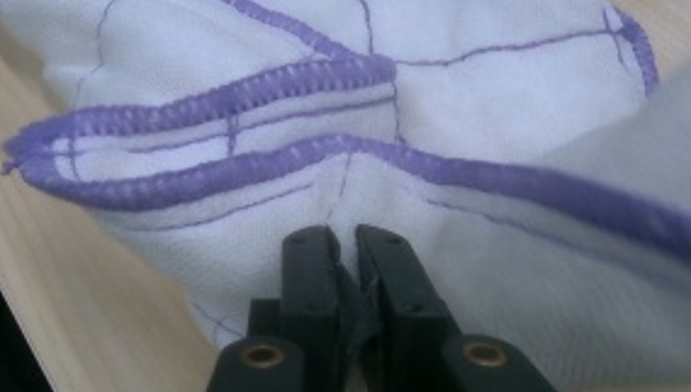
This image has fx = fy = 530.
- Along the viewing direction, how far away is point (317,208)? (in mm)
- The depth is 125 millimeters.
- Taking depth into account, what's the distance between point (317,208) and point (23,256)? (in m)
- Roughly 0.081 meters in a straight line.
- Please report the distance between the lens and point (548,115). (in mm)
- It's about 159 millimeters away.
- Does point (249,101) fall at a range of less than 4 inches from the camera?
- Nope
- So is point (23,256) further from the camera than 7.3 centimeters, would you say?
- Yep
